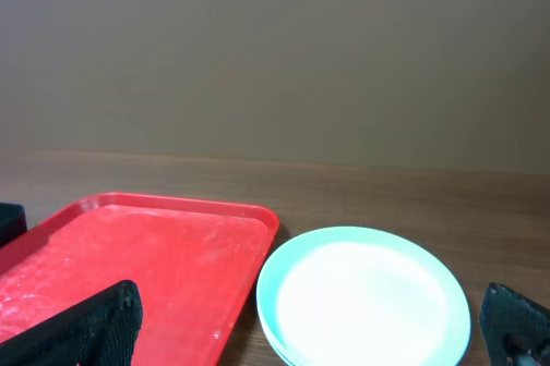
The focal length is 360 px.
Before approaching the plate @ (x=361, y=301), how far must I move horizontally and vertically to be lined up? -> 1.8 inches right and 6.9 inches down, then it's aligned.
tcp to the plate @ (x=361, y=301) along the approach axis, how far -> Around 6.9 inches forward.
